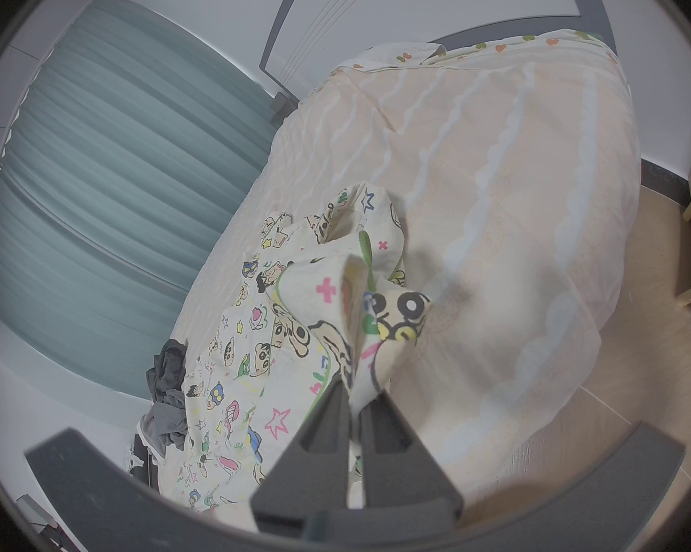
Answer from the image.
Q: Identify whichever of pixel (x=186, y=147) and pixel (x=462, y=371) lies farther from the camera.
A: Pixel (x=186, y=147)
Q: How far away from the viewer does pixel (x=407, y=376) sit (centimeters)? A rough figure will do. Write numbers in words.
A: Twelve centimetres
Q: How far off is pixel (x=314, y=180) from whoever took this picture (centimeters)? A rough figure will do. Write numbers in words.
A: Thirty-six centimetres
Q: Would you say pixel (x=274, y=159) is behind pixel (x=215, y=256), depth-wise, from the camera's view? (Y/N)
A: N
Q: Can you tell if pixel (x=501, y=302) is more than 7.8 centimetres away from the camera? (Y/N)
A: Y
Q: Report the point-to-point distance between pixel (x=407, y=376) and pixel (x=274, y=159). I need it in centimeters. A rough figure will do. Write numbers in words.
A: Eighty centimetres
